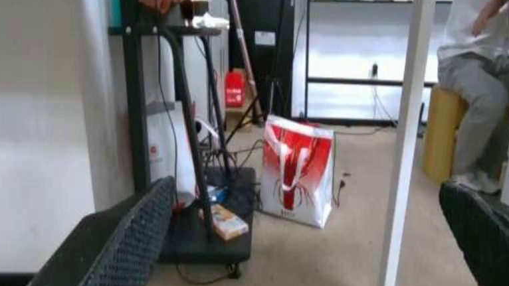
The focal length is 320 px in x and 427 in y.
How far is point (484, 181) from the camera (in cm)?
166.1
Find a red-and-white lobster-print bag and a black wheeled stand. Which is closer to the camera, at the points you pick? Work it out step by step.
Red-and-white lobster-print bag: pixel (298, 168), depth ≈ 128.2 cm
Black wheeled stand: pixel (206, 238), depth ≈ 104.8 cm
Depths: 104.8 < 128.2
Answer: black wheeled stand
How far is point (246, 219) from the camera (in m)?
1.175
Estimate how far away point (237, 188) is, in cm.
138.3
